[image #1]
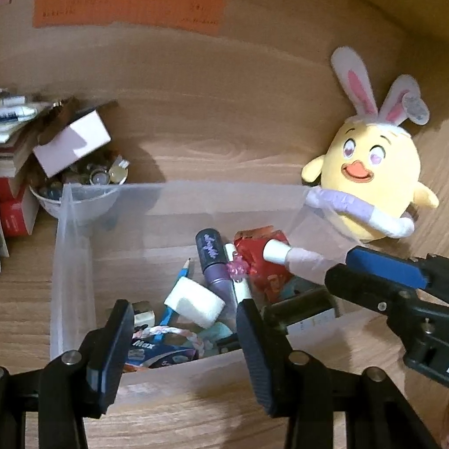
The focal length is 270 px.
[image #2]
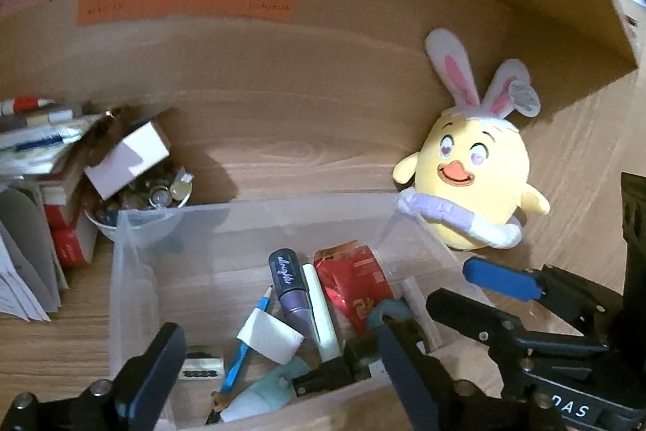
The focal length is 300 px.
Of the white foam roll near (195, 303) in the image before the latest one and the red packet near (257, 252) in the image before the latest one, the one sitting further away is the red packet.
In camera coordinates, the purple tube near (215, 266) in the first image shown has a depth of 0.238 m.
